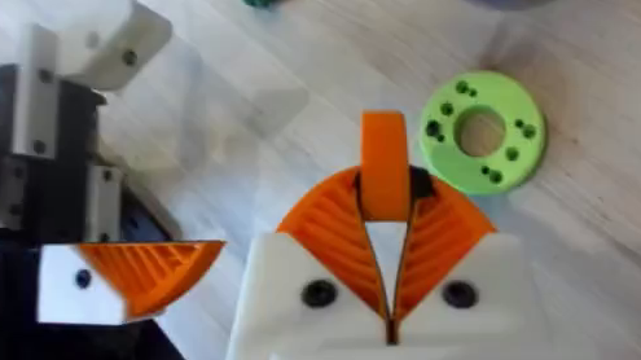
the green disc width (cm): 9.2
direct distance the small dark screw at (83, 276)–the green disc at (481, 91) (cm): 28.3
